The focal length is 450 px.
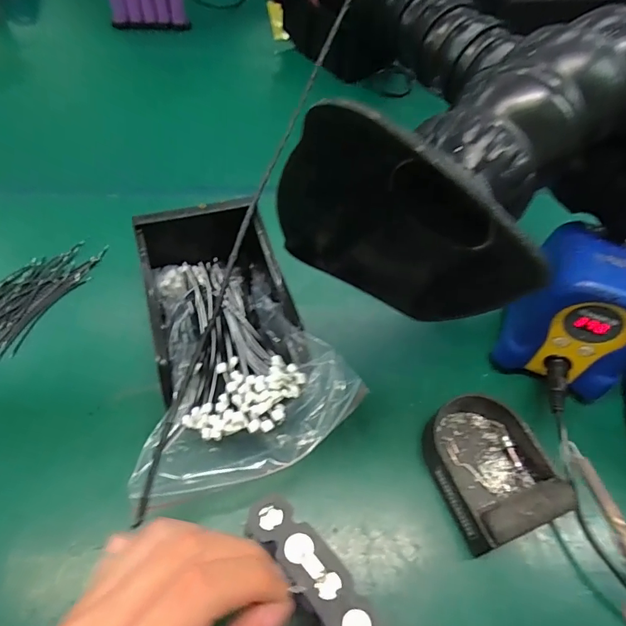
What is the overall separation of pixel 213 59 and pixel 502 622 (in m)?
0.787

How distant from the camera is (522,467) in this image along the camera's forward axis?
1.109 ft

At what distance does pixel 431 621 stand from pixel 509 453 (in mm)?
129

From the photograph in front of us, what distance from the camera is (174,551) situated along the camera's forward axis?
177 millimetres

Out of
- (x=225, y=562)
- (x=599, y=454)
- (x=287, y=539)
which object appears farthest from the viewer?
(x=599, y=454)

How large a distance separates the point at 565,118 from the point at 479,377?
0.767 ft

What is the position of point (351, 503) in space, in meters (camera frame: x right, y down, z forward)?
(0.028, 0.140, 0.329)

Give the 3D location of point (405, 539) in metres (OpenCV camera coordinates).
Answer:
(0.065, 0.159, 0.313)

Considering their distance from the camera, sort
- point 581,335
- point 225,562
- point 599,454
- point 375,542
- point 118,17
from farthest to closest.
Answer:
point 118,17
point 599,454
point 581,335
point 375,542
point 225,562

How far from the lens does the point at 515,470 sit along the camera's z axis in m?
0.339

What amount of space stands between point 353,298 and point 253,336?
0.376 feet

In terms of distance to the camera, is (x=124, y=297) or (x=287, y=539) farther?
(x=124, y=297)

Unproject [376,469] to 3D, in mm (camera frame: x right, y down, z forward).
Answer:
(49, 121, 347)

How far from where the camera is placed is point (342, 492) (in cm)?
33.3

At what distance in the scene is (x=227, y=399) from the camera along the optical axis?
29.2 cm

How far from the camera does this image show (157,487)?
26.0 cm

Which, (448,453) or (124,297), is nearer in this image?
(448,453)

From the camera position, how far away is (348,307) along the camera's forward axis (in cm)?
42.2

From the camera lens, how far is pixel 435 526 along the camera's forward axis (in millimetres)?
322

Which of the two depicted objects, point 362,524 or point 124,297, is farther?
point 124,297

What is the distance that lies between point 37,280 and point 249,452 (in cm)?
26.9

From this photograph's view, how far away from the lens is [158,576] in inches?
6.61

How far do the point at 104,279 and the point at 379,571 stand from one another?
344mm
